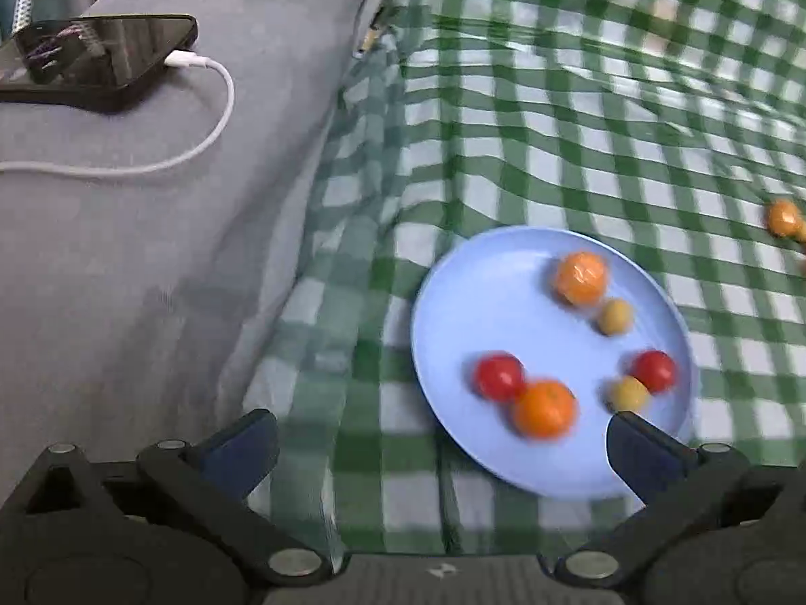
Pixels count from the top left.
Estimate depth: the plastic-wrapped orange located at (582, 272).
13.6 in.
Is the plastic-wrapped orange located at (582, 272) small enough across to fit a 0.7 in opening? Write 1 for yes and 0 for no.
0
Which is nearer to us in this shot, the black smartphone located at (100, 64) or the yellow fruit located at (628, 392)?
The black smartphone.
